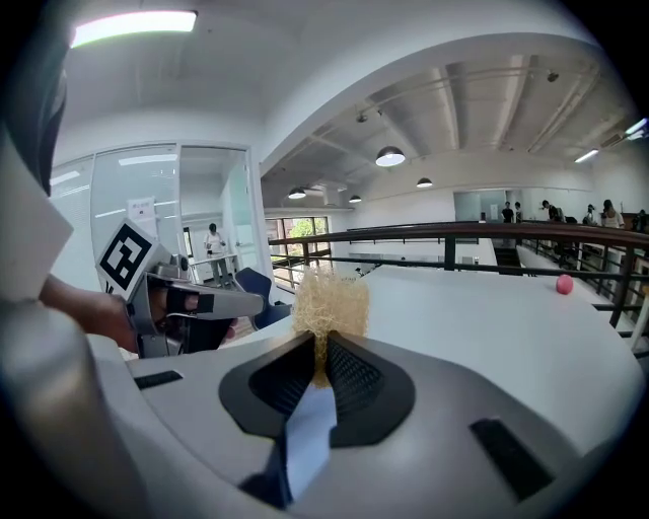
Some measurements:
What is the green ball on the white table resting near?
The ball is pink, not green; it's near the railing.

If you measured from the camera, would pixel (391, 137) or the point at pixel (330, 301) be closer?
point at pixel (330, 301)

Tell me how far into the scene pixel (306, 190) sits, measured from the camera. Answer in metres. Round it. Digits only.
4.9

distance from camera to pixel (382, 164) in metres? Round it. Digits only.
2.6

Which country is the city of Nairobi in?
Kenya

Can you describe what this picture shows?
A gripper with black fingers holds something beige and bristly over a white table, in a bright white building with a railing, hanging lamps and people in the background.

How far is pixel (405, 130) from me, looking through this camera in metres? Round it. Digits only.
3.2

